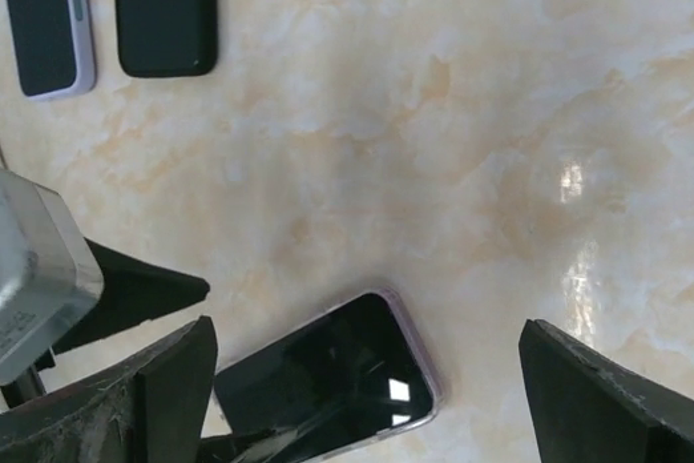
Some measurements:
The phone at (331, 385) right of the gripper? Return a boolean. False
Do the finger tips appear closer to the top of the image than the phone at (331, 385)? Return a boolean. True
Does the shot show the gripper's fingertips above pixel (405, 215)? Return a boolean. False
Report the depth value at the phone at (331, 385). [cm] 31.6
